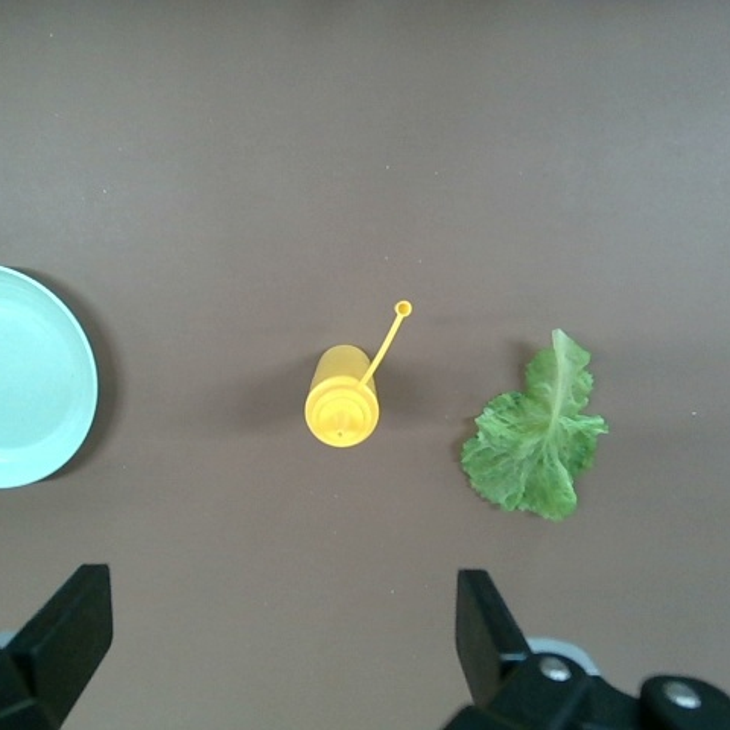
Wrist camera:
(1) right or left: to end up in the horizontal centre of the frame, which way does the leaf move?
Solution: left
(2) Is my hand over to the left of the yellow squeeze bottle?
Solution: yes
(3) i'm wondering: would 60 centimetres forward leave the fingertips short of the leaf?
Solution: no
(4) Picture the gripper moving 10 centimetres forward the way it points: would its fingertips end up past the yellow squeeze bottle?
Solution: no
